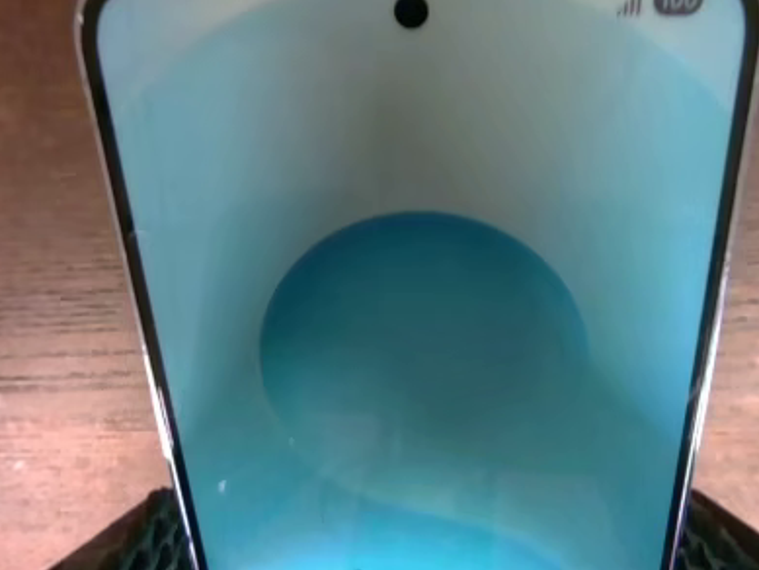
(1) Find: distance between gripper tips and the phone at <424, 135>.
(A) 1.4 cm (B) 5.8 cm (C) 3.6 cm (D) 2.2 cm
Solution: B
